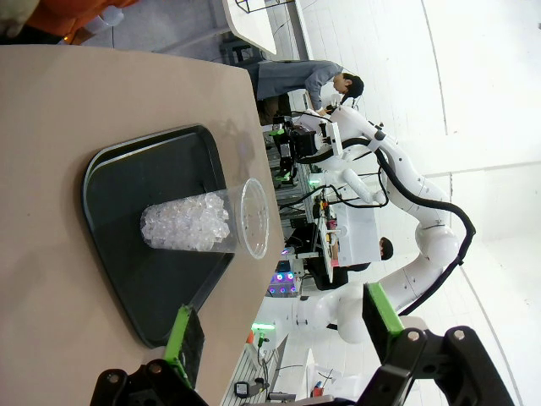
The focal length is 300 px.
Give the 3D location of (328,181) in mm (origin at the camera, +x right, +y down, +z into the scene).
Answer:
(443, -336, 2639)

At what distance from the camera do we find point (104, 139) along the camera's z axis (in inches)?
12.21

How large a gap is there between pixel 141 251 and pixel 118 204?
7.0 cm

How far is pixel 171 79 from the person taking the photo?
1.484ft

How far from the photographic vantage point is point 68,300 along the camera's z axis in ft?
0.801

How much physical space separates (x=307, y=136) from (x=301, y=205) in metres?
2.073

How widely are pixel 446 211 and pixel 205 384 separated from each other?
2.284ft

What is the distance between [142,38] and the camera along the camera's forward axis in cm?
159.6

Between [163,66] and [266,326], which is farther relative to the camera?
[266,326]

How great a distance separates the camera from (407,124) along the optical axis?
3647 mm

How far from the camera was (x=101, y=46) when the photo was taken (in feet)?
4.124

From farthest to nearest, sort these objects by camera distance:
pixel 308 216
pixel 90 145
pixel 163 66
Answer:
pixel 308 216 → pixel 163 66 → pixel 90 145

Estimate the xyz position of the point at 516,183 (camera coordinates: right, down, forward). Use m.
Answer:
(3.436, -0.515, 3.438)

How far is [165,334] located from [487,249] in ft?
15.623

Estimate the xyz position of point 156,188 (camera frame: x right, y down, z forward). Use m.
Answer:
(-0.171, -0.044, 0.405)

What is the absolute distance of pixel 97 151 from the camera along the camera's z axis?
30.0cm

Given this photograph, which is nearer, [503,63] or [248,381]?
[248,381]

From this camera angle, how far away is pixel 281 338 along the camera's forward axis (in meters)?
0.960

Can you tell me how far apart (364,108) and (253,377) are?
11.958 feet

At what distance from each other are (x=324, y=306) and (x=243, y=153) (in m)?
0.520

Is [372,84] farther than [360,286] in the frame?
Yes

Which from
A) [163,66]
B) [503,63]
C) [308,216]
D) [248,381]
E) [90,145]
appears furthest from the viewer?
[503,63]

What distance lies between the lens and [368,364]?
9.160 ft
